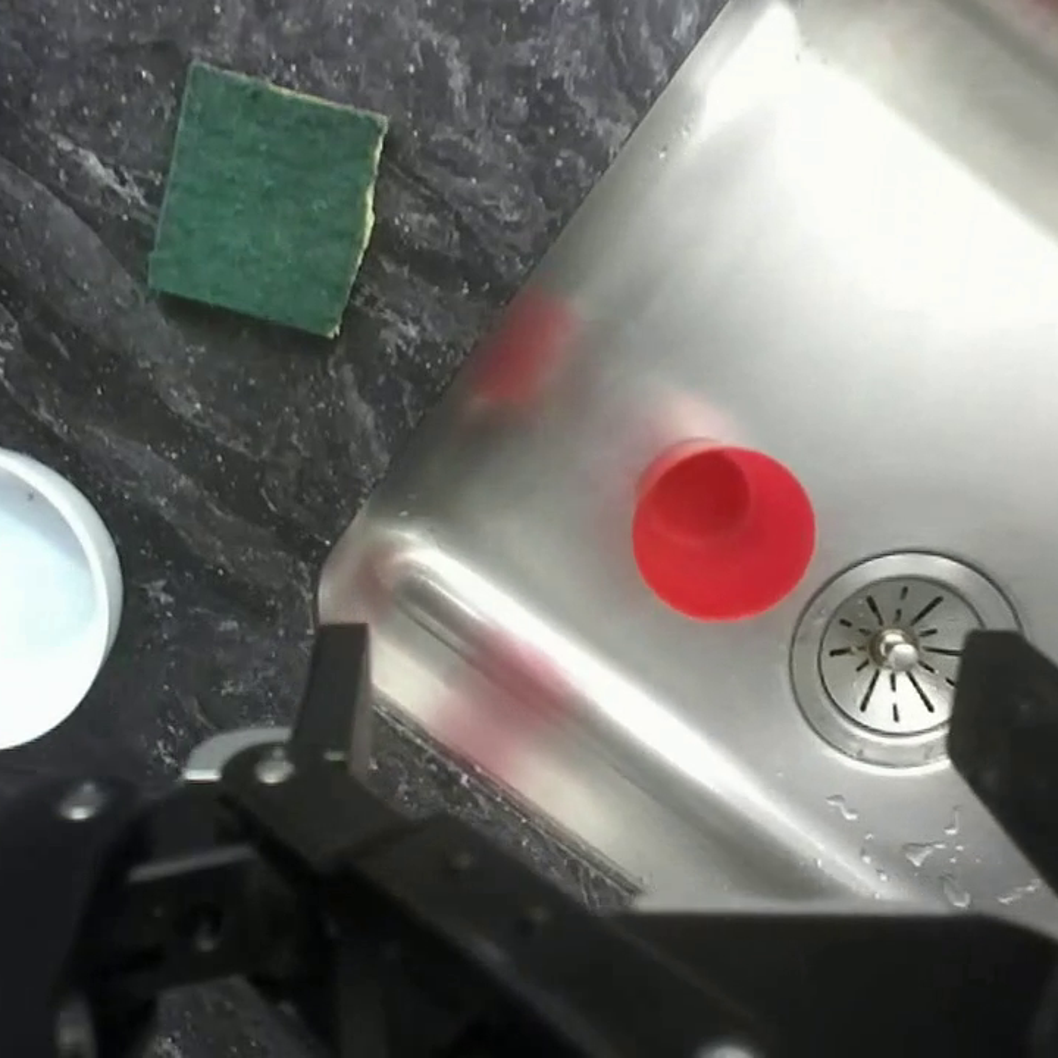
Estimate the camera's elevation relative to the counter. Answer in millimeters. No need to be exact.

397 mm.

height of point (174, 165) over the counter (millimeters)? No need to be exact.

17 mm.

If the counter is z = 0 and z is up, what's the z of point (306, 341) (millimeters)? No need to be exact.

0 mm.

